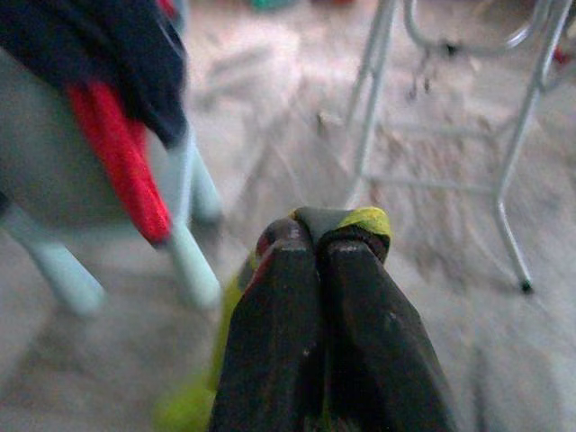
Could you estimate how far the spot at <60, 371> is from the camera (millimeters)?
Approx. 766 millimeters
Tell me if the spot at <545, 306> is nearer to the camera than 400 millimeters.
No
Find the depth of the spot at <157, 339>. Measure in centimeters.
Approx. 79.9 centimeters
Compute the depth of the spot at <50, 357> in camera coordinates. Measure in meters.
Approx. 0.779 meters
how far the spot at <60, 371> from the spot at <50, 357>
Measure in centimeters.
Approx. 4.0 centimeters
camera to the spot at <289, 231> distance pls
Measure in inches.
Approx. 3.2 inches
